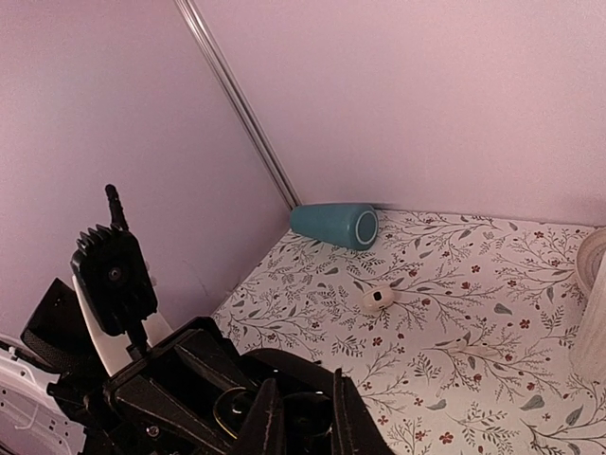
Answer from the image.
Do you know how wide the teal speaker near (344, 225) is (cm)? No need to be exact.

8 cm

